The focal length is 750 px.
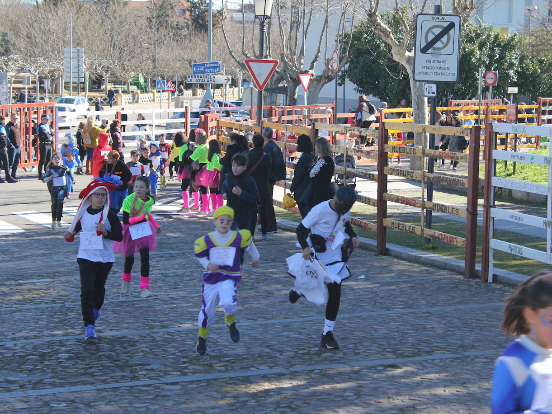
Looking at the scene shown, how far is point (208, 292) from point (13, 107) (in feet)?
59.7

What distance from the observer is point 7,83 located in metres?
44.0

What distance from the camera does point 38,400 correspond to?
542cm

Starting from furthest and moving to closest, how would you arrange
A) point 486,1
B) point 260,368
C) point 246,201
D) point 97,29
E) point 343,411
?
point 97,29
point 486,1
point 246,201
point 260,368
point 343,411

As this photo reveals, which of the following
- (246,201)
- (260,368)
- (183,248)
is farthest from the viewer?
(183,248)

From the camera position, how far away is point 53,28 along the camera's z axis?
236 feet

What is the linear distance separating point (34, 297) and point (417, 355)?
469 cm

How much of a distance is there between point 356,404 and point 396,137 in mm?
21204

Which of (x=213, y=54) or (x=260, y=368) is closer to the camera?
(x=260, y=368)

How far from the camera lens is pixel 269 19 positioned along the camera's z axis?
71.0 ft

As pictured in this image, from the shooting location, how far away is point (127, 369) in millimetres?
6173

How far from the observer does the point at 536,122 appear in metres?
27.6

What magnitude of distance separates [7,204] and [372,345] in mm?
12648

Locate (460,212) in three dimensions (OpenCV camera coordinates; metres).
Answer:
(2.46, 0.07, 10.05)

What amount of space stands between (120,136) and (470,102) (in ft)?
48.3

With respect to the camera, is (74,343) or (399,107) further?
(399,107)

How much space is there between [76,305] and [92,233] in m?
1.64

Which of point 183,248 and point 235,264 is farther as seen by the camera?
point 183,248

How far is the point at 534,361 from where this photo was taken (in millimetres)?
2753

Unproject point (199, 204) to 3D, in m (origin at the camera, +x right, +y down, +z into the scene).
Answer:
(-1.69, -0.06, 16.61)

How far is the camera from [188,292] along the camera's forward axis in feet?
29.9

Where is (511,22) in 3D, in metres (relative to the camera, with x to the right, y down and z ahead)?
(18.17, -14.22, 57.94)

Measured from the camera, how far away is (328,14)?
34.4m
